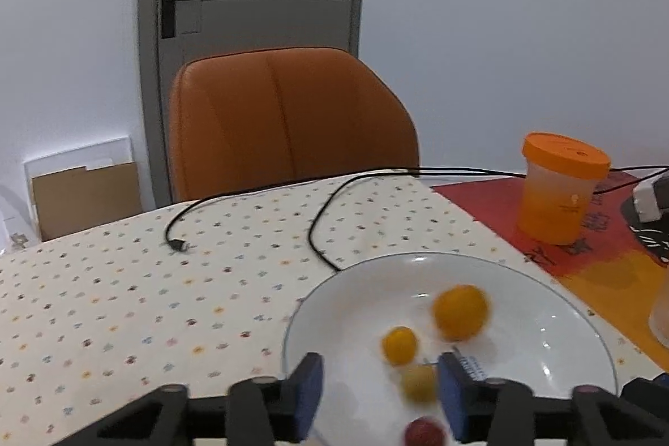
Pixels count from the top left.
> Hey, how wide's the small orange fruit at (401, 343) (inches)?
0.9 in
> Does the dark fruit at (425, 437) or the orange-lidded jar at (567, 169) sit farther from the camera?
The orange-lidded jar
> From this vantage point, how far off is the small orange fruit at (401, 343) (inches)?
10.3 in
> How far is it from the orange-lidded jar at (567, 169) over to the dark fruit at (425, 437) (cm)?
31.3 cm
